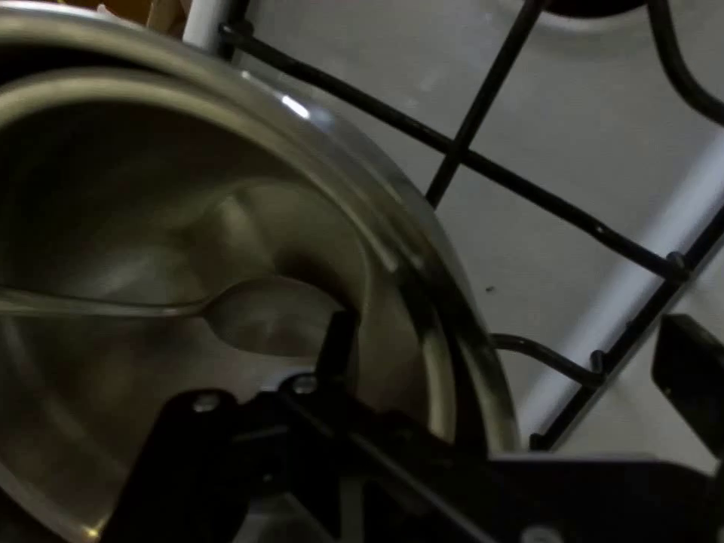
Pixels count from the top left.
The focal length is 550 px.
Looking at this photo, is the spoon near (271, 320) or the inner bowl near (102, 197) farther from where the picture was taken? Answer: The spoon.
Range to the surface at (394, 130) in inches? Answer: 9.6 inches.
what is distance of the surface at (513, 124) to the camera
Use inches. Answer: 9.5 inches.
